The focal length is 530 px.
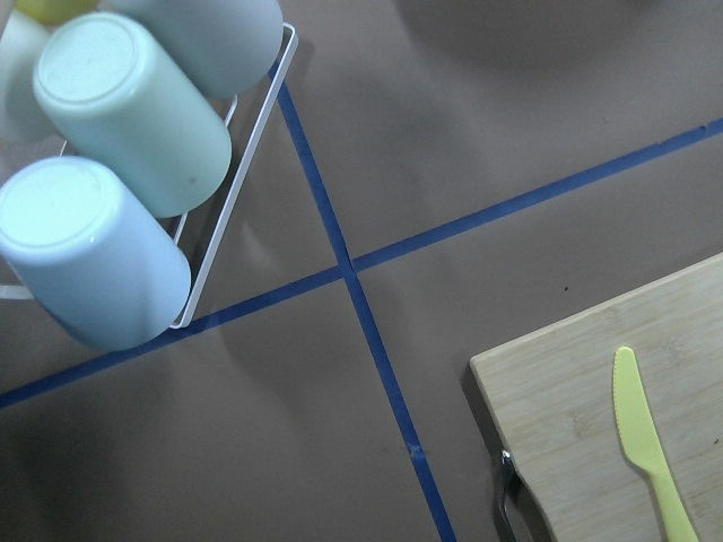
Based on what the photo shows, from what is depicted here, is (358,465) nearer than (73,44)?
No

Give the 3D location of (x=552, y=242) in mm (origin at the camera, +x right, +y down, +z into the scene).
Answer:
(133, -22, 365)

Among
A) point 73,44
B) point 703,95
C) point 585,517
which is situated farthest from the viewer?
point 703,95

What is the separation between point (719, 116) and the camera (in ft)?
1.191

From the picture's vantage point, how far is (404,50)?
381 mm

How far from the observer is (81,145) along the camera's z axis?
24.1 centimetres

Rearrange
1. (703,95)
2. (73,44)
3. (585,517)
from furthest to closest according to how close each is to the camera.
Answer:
(703,95) → (585,517) → (73,44)

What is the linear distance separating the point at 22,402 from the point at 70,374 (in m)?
0.042

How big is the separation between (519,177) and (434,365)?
144 mm

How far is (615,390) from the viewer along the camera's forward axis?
0.341m

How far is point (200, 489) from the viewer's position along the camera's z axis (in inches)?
14.50

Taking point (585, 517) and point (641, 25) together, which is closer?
point (585, 517)

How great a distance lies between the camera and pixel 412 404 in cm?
36.4

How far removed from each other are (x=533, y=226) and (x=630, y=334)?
0.312 ft

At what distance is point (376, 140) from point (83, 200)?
0.686 ft

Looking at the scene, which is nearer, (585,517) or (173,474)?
(585,517)

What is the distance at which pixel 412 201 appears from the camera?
0.374 meters

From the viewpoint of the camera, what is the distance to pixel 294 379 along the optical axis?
0.370 m

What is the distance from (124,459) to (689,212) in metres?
0.430

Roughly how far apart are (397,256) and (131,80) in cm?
20.3

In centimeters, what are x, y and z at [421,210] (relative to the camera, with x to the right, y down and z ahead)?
(4.3, -4.5, 37.3)

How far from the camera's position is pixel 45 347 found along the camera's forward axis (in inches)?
15.09

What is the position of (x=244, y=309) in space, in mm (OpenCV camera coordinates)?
(-84, 26, 376)
